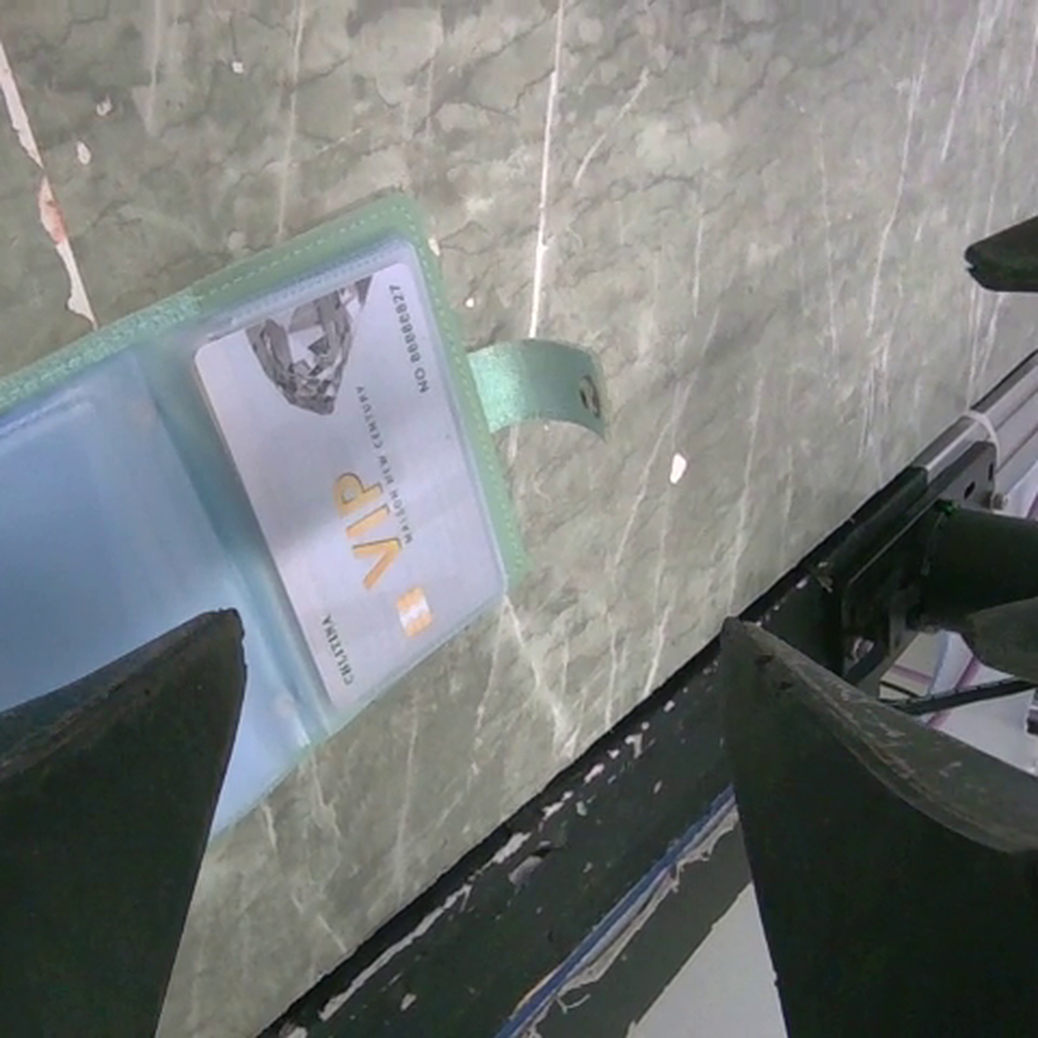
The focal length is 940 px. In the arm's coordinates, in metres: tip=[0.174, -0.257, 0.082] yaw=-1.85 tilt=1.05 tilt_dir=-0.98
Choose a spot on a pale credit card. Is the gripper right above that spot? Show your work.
Pale credit card: pixel (325, 379)
Where the gripper would land: (260, 576)
Gap right in the image ≈ 0.016 m
Gap up in the image ≈ 0.040 m
Image right, in the arm's axes = (cos(yaw), sin(yaw)) = (cos(-1.85), sin(-1.85)) = (-0.276, -0.961)
Image up, in the arm's axes = (-sin(yaw), cos(yaw)) = (0.961, -0.276)
Move = gap right · image right + gap up · image up = 0.016 · (-0.276, -0.961) + 0.040 · (0.961, -0.276) = (0.034, -0.026) m
Goal = tip + move = (0.174, -0.257) + (0.034, -0.026) = (0.208, -0.283) m
Length of the move = √(0.034² + (-0.026)²) = 0.043 m
Lined up (within 0.02 m)? 0.043 ≥ 0.02, so no
